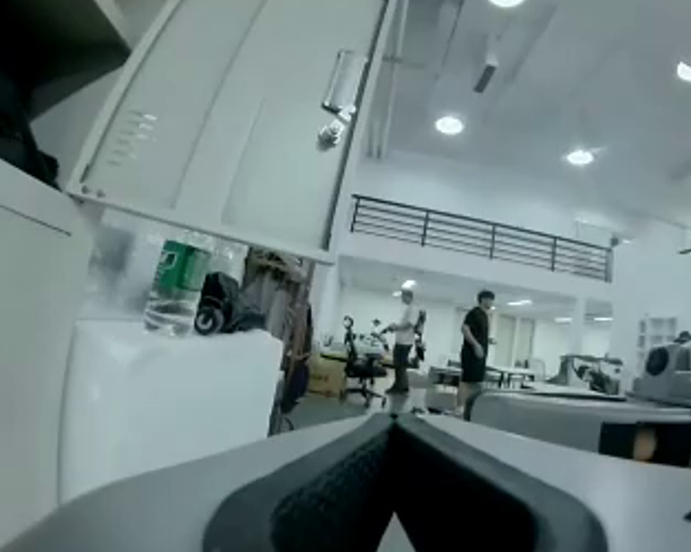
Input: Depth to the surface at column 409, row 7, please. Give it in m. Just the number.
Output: 3.32
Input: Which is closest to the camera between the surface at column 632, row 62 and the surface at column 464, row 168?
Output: surface at column 632, row 62
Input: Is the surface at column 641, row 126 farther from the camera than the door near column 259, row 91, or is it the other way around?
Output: surface at column 641, row 126
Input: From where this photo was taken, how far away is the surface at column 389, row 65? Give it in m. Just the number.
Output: 4.12
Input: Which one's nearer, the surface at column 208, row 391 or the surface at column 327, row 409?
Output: surface at column 208, row 391
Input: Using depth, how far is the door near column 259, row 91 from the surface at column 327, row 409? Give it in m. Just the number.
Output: 3.74
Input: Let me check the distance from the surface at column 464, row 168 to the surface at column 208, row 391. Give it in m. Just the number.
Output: 6.30
